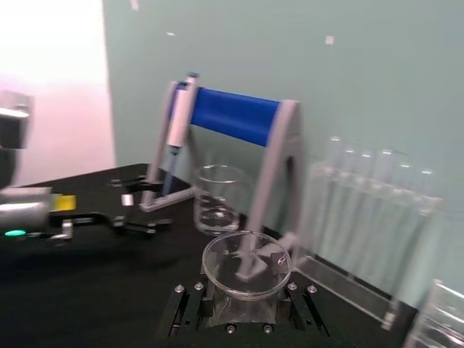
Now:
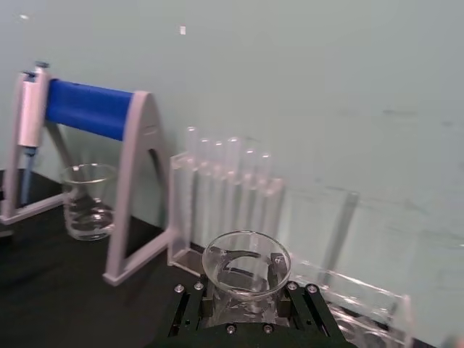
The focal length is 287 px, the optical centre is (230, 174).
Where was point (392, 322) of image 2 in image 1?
out of view
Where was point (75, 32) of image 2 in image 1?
[216, 45]
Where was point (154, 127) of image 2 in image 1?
[297, 135]
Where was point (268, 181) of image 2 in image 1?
[423, 199]
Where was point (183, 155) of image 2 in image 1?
[321, 164]
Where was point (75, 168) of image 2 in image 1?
[205, 168]
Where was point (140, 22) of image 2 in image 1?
[283, 34]
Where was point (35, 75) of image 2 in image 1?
[187, 84]
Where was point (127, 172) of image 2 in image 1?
[268, 177]
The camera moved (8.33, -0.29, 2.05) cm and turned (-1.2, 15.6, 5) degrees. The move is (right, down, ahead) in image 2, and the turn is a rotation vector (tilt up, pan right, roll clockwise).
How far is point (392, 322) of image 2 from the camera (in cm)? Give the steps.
Same point in image 1: out of view, so can't triangulate
Estimated depth ≈ 36.8 cm
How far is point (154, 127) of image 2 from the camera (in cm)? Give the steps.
Same point in image 1: (297, 135)
Lens distortion: small
With the camera's turn undone = (297, 135) rotated by (1.2, -15.6, -5) degrees = (214, 128)
Disparity in x = 214 − 154 = 60 px
Pixels from centre = 214 − 230 = -16 px
Depth = (focal length × move right − pixels from centre × move ahead) ÷ disparity = (287 × 8.33 − (-16) × 2.05) ÷ 60 = (2390.71 − (-32.8)) ÷ 60 = 2423.51 ÷ 60 = 40.4 cm
